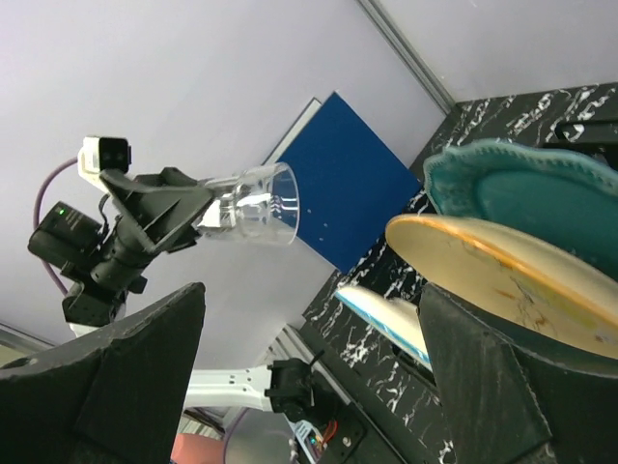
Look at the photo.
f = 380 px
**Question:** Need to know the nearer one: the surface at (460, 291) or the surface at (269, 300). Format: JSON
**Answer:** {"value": "surface at (460, 291)"}

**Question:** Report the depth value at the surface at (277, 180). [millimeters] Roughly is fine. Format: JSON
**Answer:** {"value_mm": 355}

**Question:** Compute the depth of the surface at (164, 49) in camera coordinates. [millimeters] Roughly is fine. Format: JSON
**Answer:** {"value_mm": 735}

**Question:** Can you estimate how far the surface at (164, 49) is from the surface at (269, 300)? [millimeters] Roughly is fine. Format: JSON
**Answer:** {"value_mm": 595}

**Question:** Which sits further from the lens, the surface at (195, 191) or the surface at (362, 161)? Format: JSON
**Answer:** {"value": "surface at (362, 161)"}

